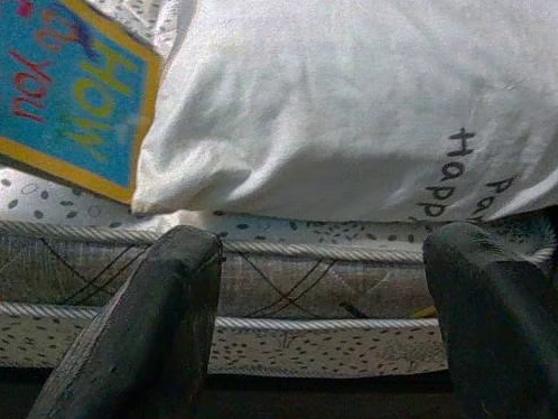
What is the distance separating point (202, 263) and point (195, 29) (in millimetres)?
261

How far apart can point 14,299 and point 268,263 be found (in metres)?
0.193

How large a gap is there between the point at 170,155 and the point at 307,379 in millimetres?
326

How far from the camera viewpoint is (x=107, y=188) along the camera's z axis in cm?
30.5

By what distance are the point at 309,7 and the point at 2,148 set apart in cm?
20.3

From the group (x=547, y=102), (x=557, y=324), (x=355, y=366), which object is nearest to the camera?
(x=557, y=324)

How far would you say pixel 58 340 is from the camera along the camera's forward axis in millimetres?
396

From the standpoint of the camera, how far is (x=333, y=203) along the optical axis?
0.313m

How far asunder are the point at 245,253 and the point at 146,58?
0.639 ft

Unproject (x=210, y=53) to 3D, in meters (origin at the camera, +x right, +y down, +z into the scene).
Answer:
(-0.043, -0.098, 0.288)

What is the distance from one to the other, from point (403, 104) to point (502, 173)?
0.281 ft

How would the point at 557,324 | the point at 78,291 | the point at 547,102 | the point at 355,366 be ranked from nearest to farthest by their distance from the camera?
the point at 557,324
the point at 547,102
the point at 78,291
the point at 355,366

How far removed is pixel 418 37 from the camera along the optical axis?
28.4 centimetres

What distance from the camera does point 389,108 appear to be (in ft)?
0.928

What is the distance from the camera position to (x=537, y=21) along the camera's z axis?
0.293 m

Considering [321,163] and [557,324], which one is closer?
[557,324]

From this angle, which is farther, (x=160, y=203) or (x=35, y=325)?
(x=35, y=325)

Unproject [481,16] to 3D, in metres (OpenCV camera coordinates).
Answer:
(0.131, -0.125, 0.292)

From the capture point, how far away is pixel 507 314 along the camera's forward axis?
66 mm

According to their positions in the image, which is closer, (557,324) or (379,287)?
(557,324)

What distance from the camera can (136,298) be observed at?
0.221ft

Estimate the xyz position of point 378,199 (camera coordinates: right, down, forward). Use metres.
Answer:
(0.069, -0.006, 0.314)

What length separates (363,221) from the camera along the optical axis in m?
0.330
